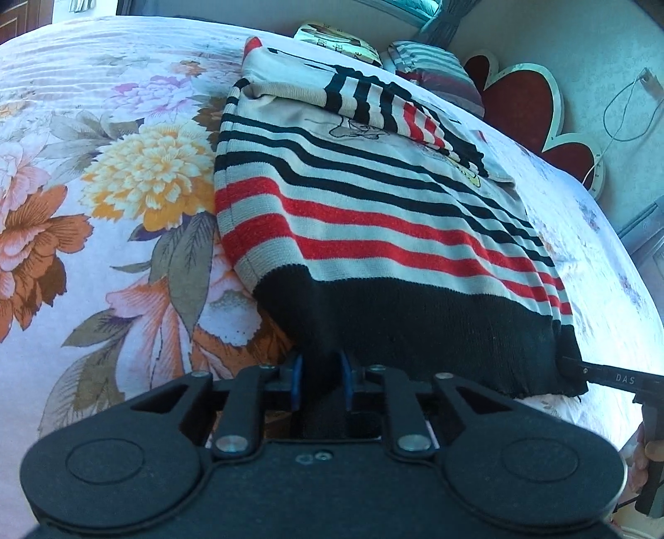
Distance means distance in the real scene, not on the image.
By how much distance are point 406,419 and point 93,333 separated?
0.135 metres

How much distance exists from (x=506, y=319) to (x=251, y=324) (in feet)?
0.677

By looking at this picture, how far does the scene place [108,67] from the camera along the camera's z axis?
236 mm

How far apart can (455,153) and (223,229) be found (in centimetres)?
36.4

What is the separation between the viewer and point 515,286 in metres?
0.270

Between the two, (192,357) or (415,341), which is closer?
(192,357)

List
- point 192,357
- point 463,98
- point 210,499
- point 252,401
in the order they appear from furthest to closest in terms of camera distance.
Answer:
point 463,98, point 192,357, point 252,401, point 210,499

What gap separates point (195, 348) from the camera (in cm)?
13.4

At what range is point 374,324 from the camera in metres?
0.177

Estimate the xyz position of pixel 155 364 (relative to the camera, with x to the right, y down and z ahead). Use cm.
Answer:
(-7.6, 3.7, 12.1)

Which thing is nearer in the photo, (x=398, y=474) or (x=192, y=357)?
(x=398, y=474)

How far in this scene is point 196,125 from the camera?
224 millimetres

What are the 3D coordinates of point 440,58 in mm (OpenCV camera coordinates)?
(660, -1277, 1325)

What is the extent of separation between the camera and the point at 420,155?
1.093 feet

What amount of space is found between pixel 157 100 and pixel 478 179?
408mm

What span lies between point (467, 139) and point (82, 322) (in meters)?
0.561

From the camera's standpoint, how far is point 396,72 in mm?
1296

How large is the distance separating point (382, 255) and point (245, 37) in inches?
20.98

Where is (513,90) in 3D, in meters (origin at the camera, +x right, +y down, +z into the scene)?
(1.111, -1.128, 1.298)

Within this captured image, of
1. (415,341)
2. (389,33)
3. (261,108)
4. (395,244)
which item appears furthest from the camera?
(389,33)

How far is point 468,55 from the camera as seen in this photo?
158.2cm

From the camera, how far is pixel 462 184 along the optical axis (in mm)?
341
